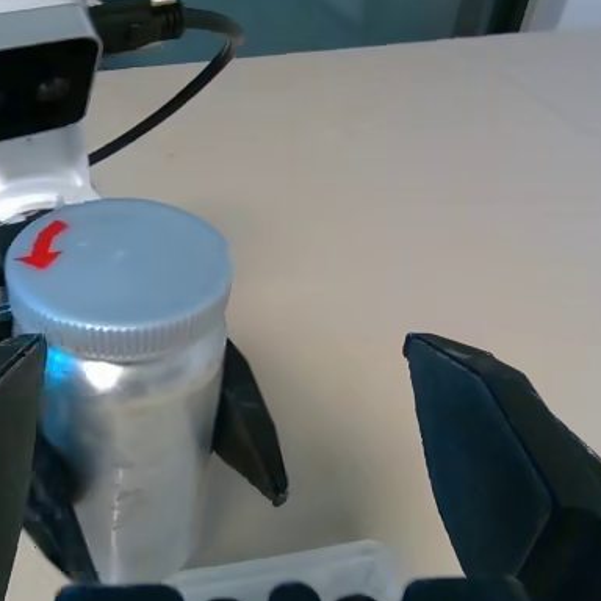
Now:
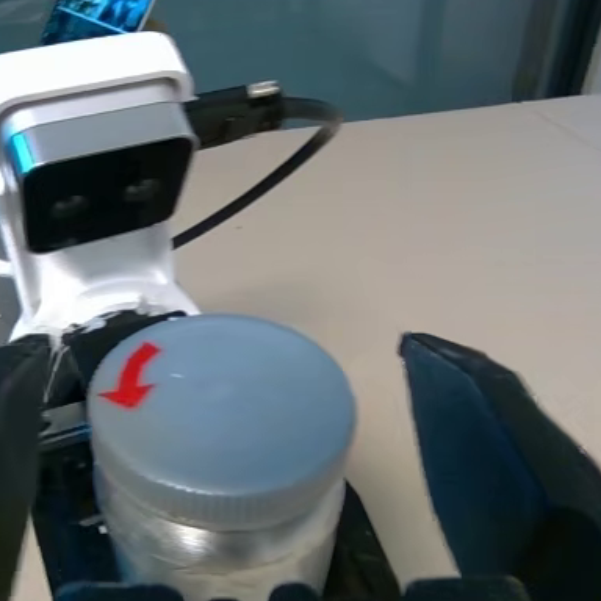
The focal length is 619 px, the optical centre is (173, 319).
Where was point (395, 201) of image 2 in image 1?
[327, 130]
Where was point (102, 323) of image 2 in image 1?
[22, 219]
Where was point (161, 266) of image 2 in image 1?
[78, 169]
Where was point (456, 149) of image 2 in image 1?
[389, 82]
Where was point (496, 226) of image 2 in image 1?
[421, 155]
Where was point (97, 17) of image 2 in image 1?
out of view
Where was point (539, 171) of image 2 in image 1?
[465, 104]
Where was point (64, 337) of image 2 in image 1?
out of view
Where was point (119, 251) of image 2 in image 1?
[32, 150]
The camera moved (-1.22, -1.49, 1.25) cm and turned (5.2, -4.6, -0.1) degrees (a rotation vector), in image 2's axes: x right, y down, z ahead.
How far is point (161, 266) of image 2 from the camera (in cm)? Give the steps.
Match in image 1: (78, 169)
Lens distortion: small
Corrected for the turn = (78, 169) rotated by (-5.2, 4.6, 0.1) degrees = (130, 228)
Disparity in y = 228 − 266 = -38 px
Pixels from centre = 228 − 319 = -91 px
Depth = (focal length × move down − pixels from centre × move ahead) / disparity = (619 × (-1.49) − (-91) × 1.25) / (-38) = (-922.31 − (-113.75)) / (-38) = -808.56 / (-38) = 21.3 cm
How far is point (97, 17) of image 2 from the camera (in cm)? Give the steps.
Match in image 1: out of view, so can't triangulate
Depth by eye ≈ 78.9 cm
